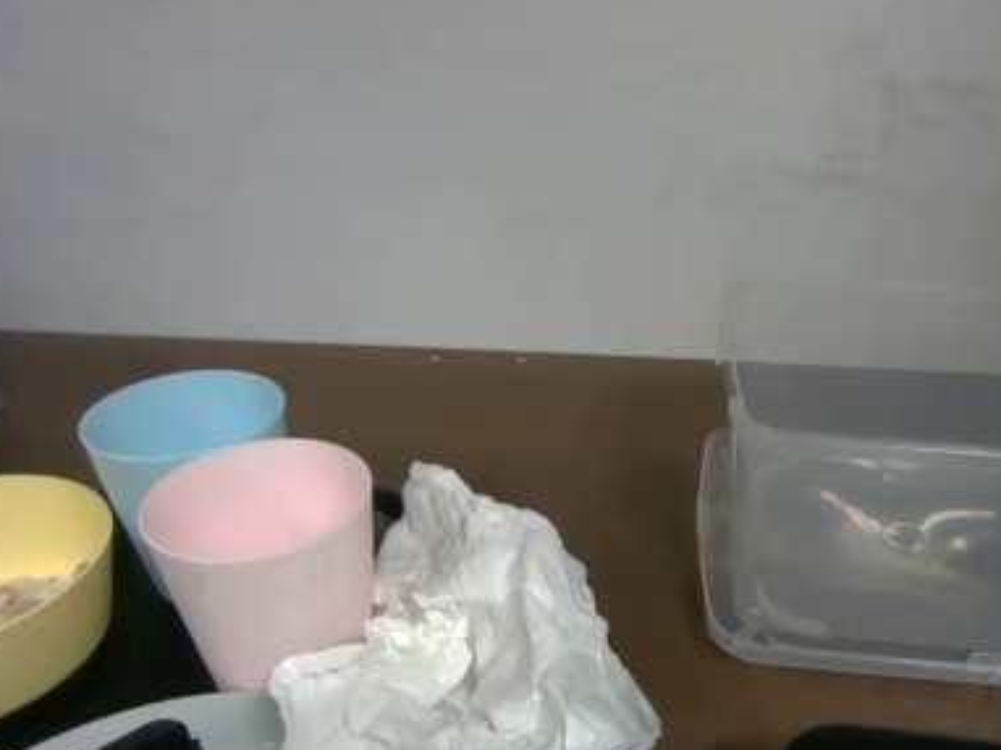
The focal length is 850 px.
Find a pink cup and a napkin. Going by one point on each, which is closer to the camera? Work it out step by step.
Pink cup: at (258, 512), depth ~ 32.6 cm
Napkin: at (480, 706), depth ~ 26.3 cm
Depths: 26.3 < 32.6
Closer: napkin
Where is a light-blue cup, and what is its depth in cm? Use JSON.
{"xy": [182, 415], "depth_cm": 37.2}
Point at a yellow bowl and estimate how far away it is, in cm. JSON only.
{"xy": [1, 525], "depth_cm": 36.4}
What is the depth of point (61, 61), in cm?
54.9
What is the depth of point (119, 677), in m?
0.33
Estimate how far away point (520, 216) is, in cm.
58.3
